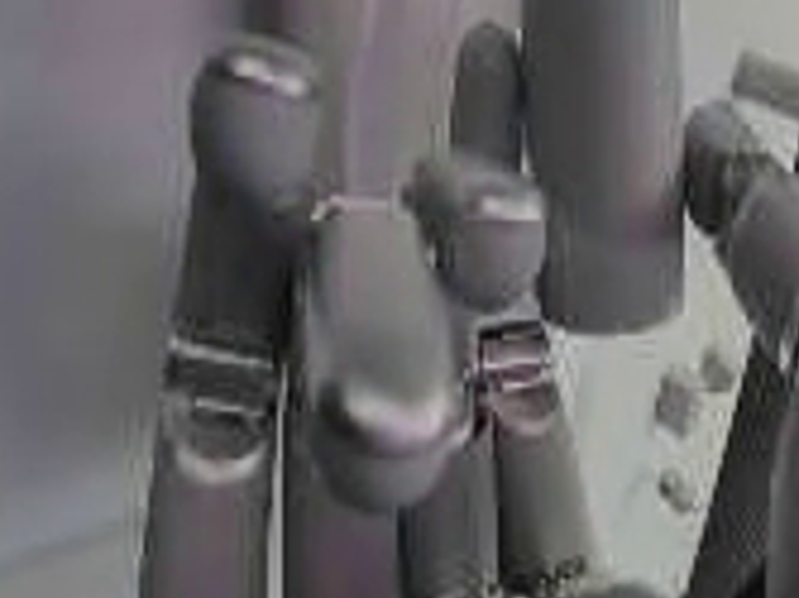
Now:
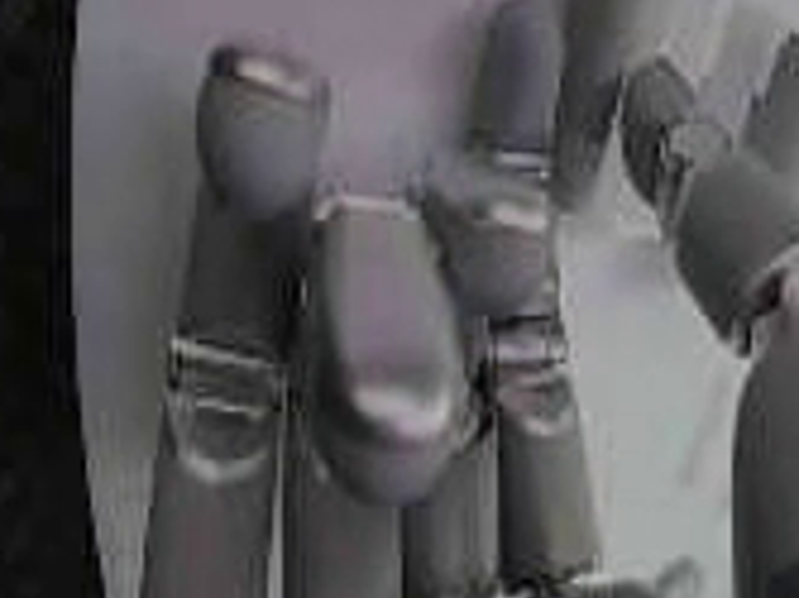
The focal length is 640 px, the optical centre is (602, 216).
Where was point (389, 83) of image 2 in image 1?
[66, 153]
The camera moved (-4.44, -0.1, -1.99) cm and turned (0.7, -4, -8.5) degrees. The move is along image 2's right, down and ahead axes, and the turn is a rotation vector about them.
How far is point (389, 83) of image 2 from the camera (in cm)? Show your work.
Match in image 1: (66, 153)
Lens distortion: too large to triangulate
Estimated depth ≈ 11.3 cm
